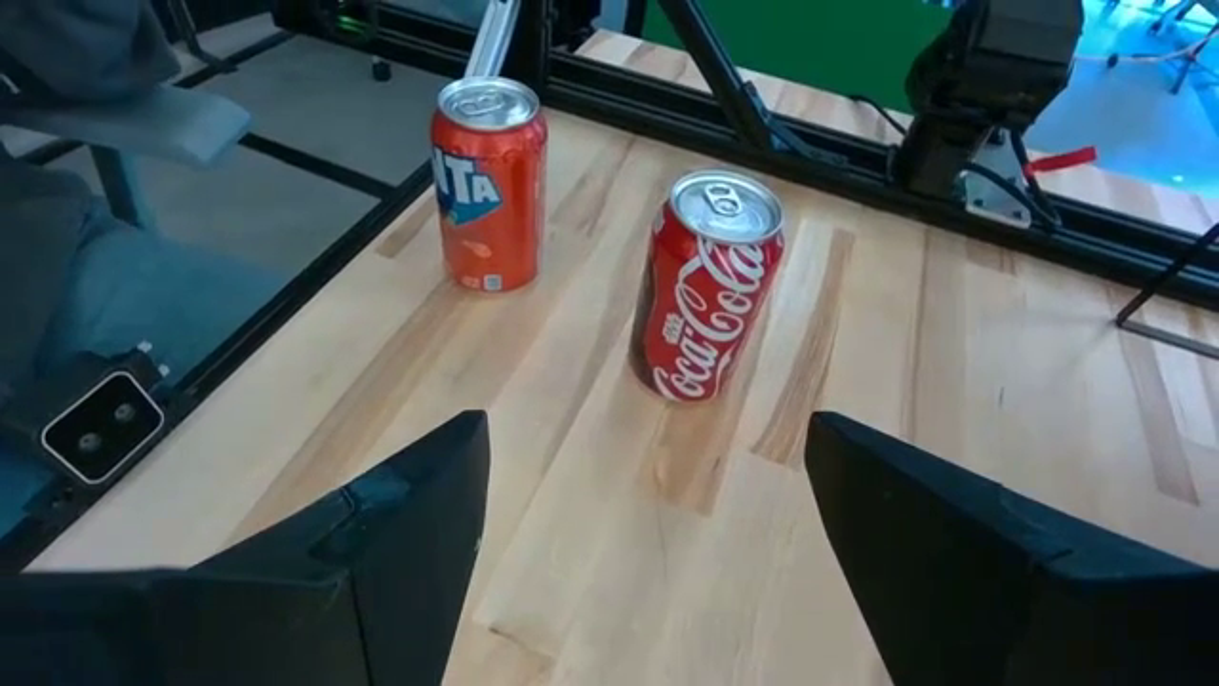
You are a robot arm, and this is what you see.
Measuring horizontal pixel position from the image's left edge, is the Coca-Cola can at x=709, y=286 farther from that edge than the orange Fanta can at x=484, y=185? yes
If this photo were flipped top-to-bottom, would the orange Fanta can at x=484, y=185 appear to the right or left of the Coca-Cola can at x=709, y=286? left
